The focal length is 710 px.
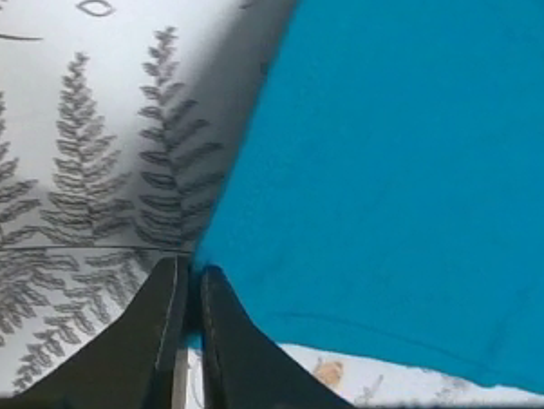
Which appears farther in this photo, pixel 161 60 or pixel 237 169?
pixel 237 169

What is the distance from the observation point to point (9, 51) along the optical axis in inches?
4.89

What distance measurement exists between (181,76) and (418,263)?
4.87 inches

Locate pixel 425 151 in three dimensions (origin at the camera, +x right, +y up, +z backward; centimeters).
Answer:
(4.5, 1.6, -21.7)

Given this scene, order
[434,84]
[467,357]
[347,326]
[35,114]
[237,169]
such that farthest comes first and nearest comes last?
[467,357], [347,326], [434,84], [237,169], [35,114]

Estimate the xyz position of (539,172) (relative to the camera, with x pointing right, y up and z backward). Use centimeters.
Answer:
(9.6, 1.1, -26.6)

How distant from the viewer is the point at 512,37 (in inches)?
8.58

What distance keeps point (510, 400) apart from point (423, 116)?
0.199 meters

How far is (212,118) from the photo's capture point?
0.527 feet

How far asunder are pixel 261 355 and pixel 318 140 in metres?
0.098

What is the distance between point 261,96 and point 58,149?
0.049 meters

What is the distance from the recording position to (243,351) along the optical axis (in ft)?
0.310

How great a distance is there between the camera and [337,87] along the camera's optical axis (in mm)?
181

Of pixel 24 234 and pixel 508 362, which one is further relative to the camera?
pixel 508 362

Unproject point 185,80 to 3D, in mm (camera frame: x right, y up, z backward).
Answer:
(-19, 27, -151)

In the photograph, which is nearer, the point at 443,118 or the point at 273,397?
the point at 273,397

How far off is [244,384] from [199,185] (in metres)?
0.089

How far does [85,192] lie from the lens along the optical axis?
149 millimetres

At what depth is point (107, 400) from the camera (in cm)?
7.6

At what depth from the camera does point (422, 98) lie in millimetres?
205

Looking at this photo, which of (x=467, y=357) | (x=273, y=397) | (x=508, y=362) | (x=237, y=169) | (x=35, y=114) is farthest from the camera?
(x=508, y=362)

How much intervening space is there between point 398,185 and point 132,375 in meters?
0.144

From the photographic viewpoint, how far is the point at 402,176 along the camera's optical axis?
0.215 metres
